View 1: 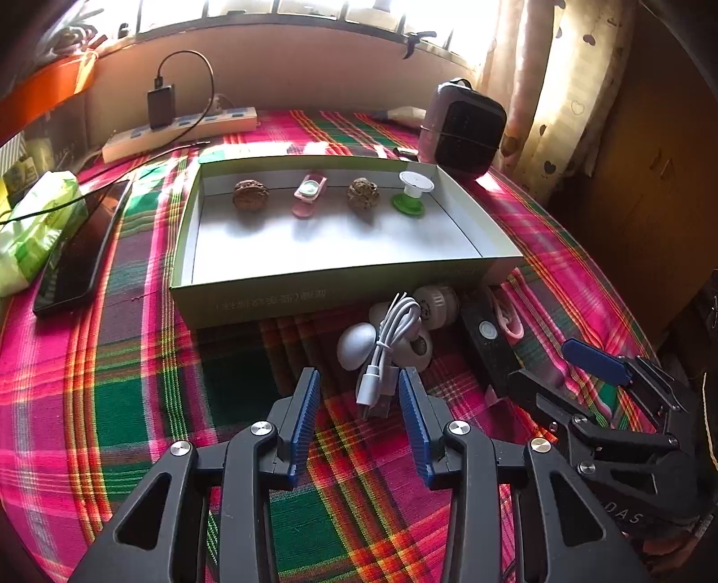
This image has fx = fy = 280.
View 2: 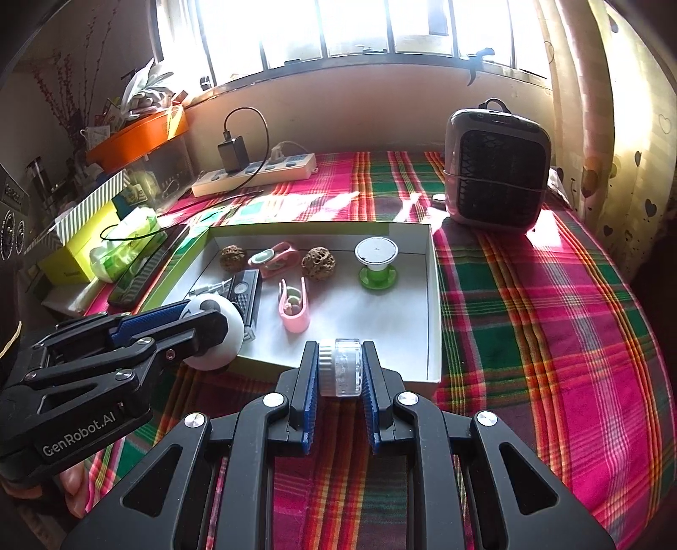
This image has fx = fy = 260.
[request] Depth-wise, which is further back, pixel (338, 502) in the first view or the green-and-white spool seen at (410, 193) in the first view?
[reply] The green-and-white spool seen at (410, 193) in the first view
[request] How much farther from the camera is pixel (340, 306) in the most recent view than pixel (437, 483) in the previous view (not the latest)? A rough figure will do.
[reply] 6 in
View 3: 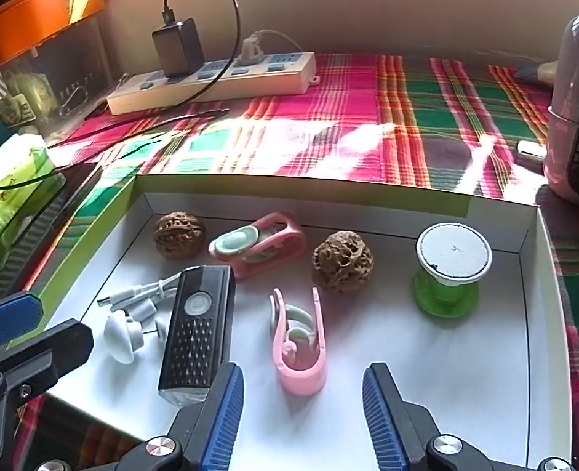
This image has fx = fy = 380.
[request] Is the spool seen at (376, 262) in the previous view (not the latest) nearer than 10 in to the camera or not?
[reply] Yes
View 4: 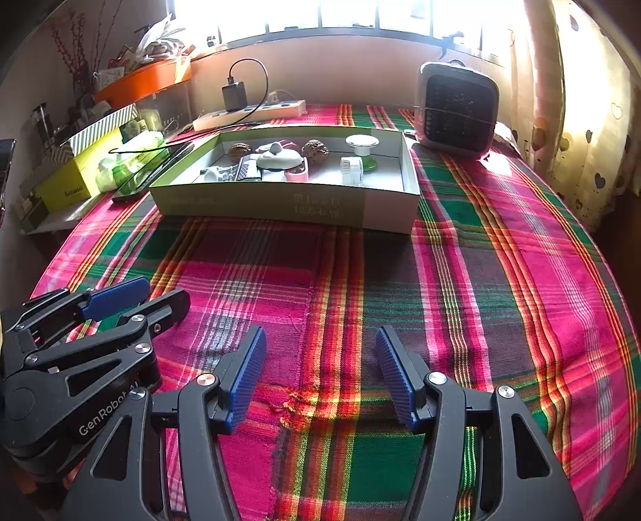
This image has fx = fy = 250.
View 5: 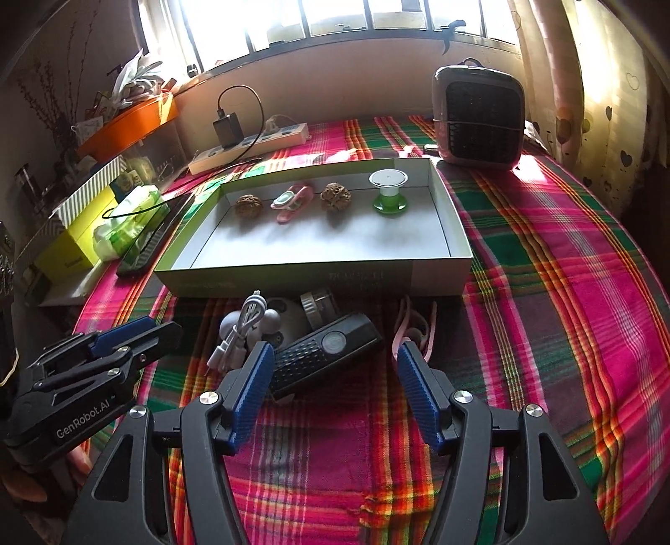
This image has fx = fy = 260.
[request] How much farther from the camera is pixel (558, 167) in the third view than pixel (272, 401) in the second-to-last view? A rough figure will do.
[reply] 4 in
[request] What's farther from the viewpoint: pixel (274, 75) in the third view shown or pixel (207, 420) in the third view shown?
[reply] Pixel (274, 75) in the third view shown
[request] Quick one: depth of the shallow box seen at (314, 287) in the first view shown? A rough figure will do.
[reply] ~6 in
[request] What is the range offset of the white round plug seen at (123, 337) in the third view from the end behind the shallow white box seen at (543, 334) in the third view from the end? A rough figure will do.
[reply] ~1 in
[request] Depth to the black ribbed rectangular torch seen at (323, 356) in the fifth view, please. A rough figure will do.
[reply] ~5 in
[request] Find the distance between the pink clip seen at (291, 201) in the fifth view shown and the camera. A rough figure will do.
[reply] ~9 in
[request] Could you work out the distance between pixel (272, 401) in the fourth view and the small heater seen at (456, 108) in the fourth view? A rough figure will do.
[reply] ~14 in
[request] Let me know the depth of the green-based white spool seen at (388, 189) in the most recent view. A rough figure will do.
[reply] ~8 in
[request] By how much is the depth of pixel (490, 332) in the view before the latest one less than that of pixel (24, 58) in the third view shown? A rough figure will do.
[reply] 10 in
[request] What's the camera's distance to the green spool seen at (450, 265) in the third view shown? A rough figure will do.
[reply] ~6 in
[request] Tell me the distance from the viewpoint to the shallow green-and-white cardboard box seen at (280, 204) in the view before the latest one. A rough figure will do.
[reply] ~7 in
